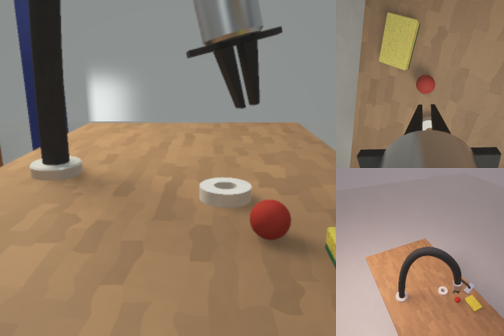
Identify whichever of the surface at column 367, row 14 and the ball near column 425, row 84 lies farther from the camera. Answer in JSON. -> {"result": "surface at column 367, row 14"}
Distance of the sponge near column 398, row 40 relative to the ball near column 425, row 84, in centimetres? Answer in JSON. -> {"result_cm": 11.1}
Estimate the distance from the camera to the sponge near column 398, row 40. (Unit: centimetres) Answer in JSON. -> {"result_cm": 24.9}
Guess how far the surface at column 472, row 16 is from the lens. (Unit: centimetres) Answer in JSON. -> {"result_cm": 22.3}
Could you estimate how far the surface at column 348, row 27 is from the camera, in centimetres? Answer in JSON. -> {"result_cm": 99.8}
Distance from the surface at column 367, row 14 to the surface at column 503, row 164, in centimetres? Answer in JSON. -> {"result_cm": 48.6}
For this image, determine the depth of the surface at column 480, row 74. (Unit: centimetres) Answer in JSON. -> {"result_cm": 24.1}
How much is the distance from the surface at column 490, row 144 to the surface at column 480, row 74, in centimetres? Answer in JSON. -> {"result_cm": 17.0}
